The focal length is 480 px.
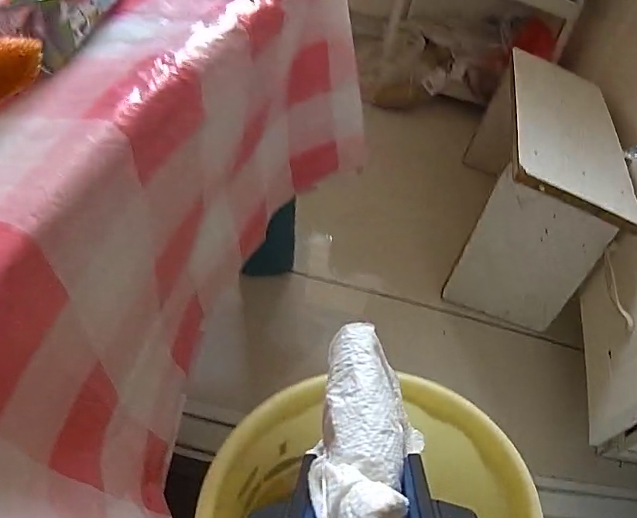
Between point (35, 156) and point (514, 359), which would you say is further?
point (514, 359)

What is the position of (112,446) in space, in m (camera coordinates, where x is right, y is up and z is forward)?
(-0.103, -0.086, 0.205)

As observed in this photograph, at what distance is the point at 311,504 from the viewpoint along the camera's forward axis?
0.307ft

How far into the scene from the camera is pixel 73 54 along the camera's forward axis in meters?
0.194

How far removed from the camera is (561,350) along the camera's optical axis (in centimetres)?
57.3

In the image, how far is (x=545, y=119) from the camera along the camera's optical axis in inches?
19.80

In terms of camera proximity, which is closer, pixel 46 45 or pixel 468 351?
pixel 46 45

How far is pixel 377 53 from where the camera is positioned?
2.989 feet

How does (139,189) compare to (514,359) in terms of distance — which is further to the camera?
(514,359)

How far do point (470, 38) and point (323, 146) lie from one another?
62.4 cm

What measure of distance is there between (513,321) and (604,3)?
1.993ft

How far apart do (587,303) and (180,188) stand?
49.6 centimetres

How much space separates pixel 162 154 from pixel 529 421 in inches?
20.21

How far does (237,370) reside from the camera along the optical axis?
52.4 cm

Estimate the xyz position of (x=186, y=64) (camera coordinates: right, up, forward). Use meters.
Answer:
(-0.057, 0.085, 0.188)

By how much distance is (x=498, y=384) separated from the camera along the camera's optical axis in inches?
21.26

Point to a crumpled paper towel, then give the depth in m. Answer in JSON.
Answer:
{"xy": [361, 454], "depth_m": 0.110}

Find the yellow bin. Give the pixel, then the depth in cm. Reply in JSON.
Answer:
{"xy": [490, 448], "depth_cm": 25.8}

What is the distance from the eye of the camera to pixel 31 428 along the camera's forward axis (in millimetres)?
133
